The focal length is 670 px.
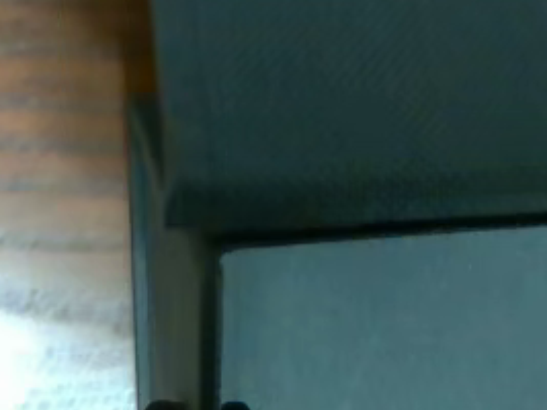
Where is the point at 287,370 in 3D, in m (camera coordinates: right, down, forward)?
(0.003, 0.041, 0.168)

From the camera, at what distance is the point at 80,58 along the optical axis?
153mm

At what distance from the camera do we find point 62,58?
15.1 centimetres

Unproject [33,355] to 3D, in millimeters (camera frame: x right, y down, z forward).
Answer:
(-61, 39, 164)

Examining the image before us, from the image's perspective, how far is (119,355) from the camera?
17.0cm

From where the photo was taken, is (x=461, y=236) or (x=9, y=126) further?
(x=461, y=236)

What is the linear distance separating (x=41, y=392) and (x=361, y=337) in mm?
83

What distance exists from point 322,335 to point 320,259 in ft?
0.07

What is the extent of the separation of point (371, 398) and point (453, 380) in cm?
2.3

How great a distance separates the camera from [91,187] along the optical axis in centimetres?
16.0

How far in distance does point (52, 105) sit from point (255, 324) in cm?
7.2

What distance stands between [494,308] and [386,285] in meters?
0.03

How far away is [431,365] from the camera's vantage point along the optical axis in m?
0.18

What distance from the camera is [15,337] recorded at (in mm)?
162

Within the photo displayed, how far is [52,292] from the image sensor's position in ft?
0.53

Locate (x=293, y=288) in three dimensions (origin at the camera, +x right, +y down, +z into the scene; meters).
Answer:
(0.004, 0.020, 0.162)

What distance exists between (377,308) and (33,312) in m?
0.09

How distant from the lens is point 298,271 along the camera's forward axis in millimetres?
161

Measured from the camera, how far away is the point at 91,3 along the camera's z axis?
0.15 m
